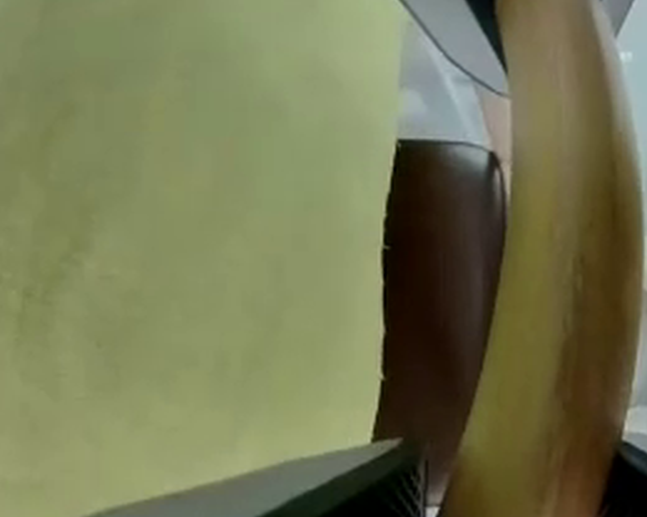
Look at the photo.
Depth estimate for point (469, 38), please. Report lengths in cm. 11
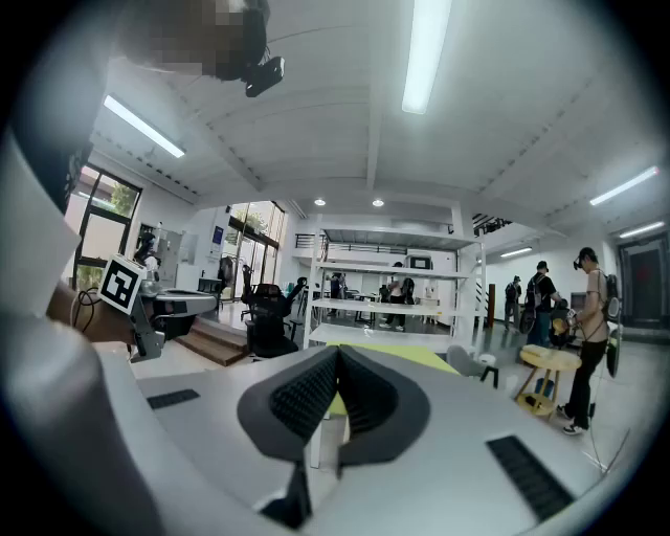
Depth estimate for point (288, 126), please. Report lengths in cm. 138
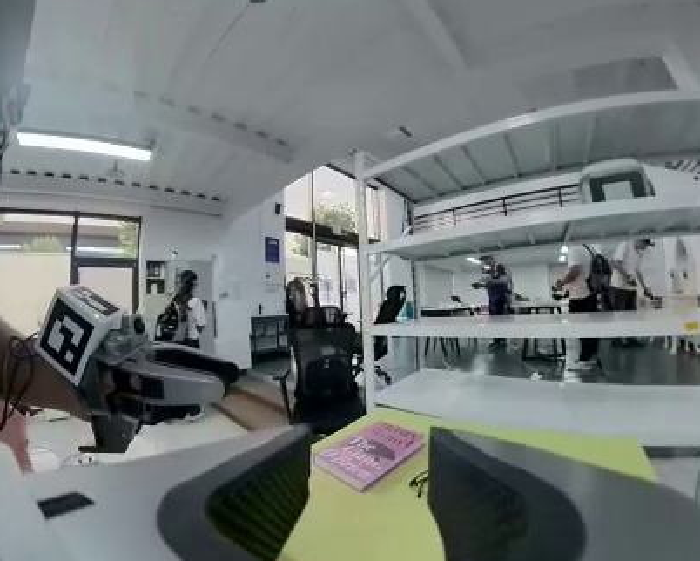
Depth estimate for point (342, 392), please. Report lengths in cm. 188
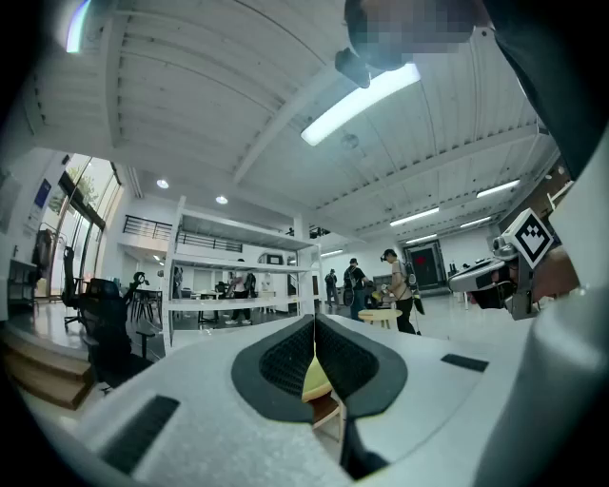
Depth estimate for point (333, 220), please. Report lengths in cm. 378
